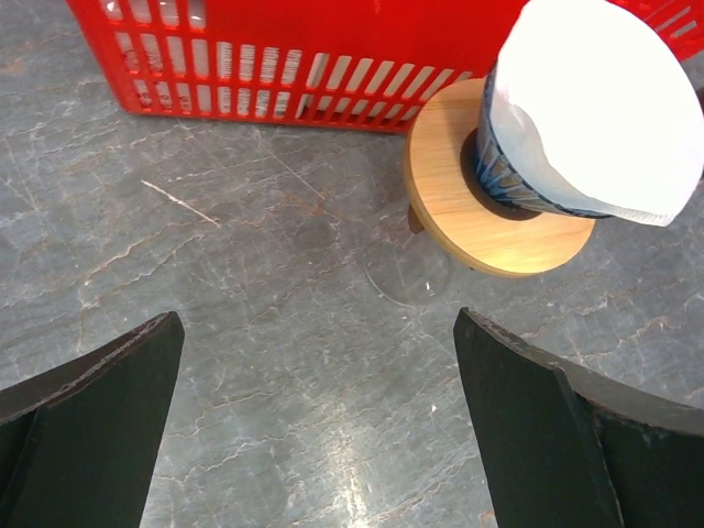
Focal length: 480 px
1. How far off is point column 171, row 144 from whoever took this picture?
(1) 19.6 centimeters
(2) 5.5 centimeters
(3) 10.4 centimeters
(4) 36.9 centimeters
(4)
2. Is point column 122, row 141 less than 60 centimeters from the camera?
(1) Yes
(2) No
(1)
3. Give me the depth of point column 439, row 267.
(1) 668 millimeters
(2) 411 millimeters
(2)
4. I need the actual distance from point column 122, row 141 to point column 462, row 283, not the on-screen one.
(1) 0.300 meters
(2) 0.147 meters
(1)
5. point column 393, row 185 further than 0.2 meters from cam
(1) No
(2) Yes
(2)
